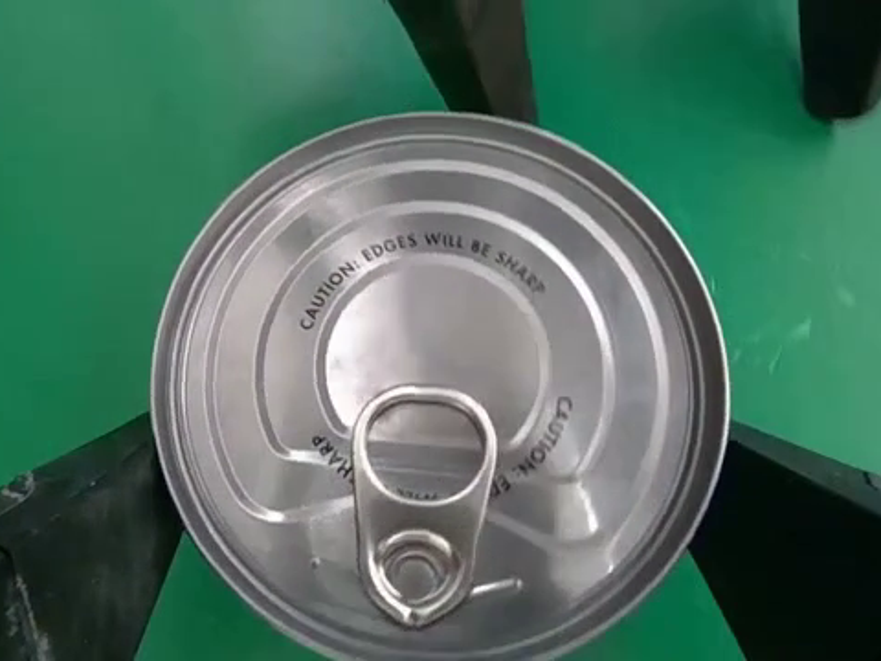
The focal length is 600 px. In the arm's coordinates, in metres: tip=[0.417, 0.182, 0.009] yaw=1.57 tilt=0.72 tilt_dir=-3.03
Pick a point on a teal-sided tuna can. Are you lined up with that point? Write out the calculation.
Teal-sided tuna can: at (441, 349)
Spot straight below the gripper: (443, 433)
Offset right in the picture ≈ 0.000 m
Offset up in the picture ≈ 0.010 m
Picture right, in the arm's axes = (cos(yaw), sin(yaw)) = (cos(1.57), sin(1.57)) = (0.001, 1.000)
Picture up, in the arm's axes = (-sin(yaw), cos(yaw)) = (-1.000, 0.001)
Move = offset right × picture right + offset up × picture up = 0.000 × (0.001, 1.000) + 0.010 × (-1.000, 0.001) = (-0.010, 0.000) m
Goal = tip + move = (0.417, 0.182) + (-0.010, 0.000) = (0.407, 0.182) m
Length of the move = √((-0.010)² + 0.000²) = 0.010 m
Lined up (within 0.02 m)? 0.010 < 0.02, so yes
